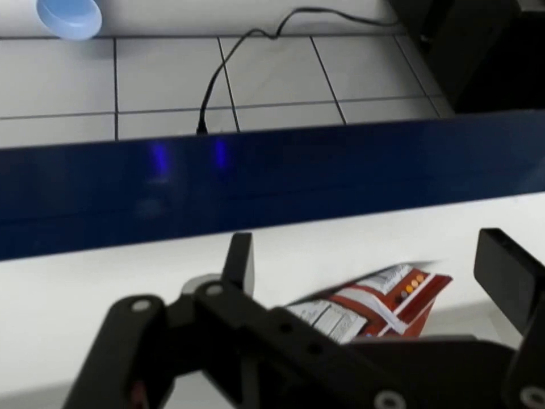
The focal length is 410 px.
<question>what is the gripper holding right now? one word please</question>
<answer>nothing</answer>
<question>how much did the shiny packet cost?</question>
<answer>can't tell from the photo</answer>
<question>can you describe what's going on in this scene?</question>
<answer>a black gripper is open over a white surface, with a red, orange and white packet lying near its jaws. a dark blue strip runs across the view, and beyond it there's a light tiled area with a black cable. a light blue round object is in the top left and something dark and boxy is in the top right.</answer>
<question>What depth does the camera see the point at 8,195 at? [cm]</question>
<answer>22.8</answer>
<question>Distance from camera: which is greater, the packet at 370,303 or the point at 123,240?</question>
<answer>packet at 370,303</answer>
